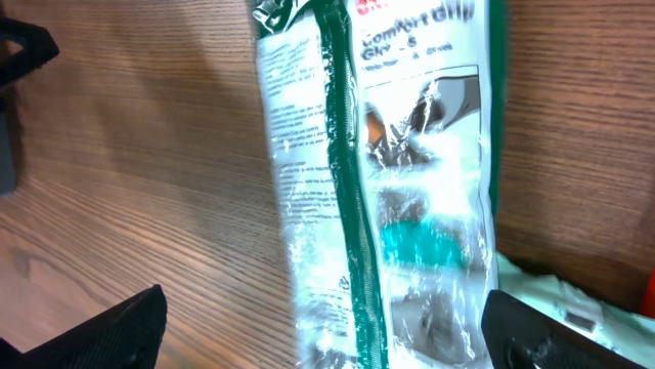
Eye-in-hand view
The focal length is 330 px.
the move, not forward, that aims the claw at the packet @ 396,91? Use a full sentence. Depth aside, aligning with the packet @ 396,91 needs a move of 3.4 centimeters to the right and 4.5 centimeters up.
In the direction the gripper is pointing, how far off is the packet @ 396,91? Use a full sentence. The approach depth from the fingertips to the packet @ 396,91 is about 9.0 centimeters.
